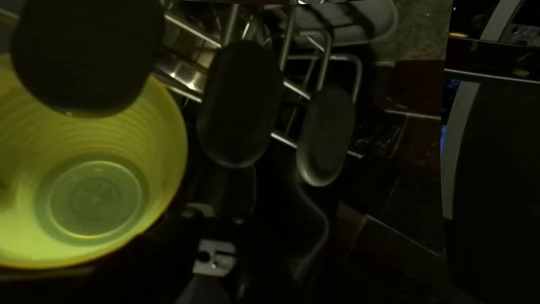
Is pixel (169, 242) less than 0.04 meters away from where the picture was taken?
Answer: no
